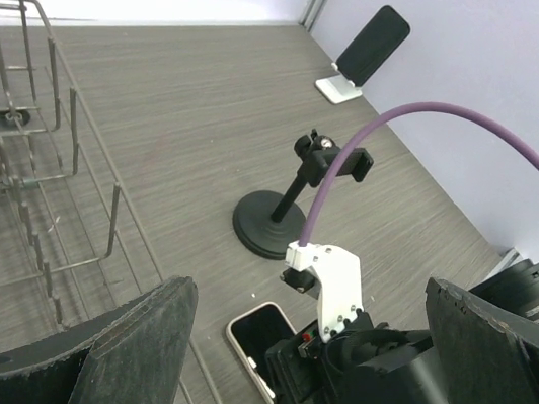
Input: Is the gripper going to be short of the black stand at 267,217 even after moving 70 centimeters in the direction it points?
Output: no
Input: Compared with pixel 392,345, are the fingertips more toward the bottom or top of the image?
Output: top
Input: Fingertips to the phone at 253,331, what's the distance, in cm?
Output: about 34.3 centimeters
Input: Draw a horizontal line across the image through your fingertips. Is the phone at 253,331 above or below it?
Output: below
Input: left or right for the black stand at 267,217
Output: left
